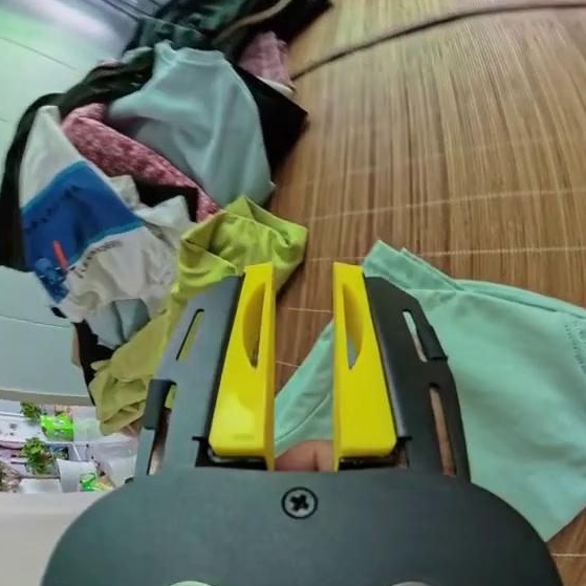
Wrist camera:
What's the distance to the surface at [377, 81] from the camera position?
Maybe 0.359 metres.
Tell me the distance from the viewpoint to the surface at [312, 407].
Roughly 0.312 metres.
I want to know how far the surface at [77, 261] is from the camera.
Its depth is about 0.454 metres.
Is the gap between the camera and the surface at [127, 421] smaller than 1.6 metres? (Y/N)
Y.
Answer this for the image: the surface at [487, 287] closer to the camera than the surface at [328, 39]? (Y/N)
Y.
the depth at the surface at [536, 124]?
It's about 0.216 metres away.
